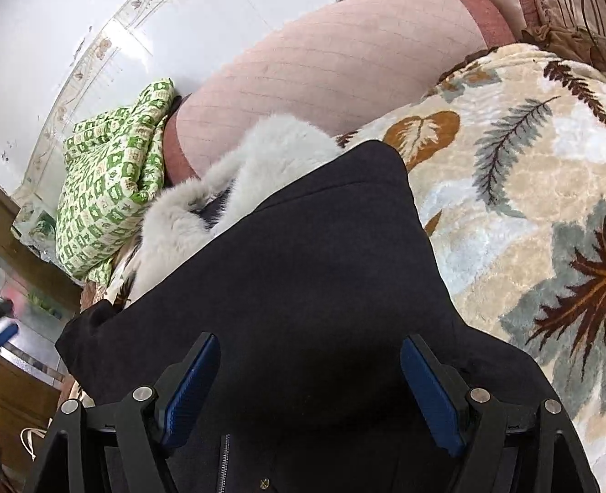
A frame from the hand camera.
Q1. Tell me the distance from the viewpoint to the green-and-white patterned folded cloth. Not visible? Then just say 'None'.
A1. ~45.2cm

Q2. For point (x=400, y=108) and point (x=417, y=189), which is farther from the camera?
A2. Point (x=400, y=108)

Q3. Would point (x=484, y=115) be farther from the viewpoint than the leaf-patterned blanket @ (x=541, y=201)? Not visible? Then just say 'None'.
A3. Yes

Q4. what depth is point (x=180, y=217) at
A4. ~37.9cm

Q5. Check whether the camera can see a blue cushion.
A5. No

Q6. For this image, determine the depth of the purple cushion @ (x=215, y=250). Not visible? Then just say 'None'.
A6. None

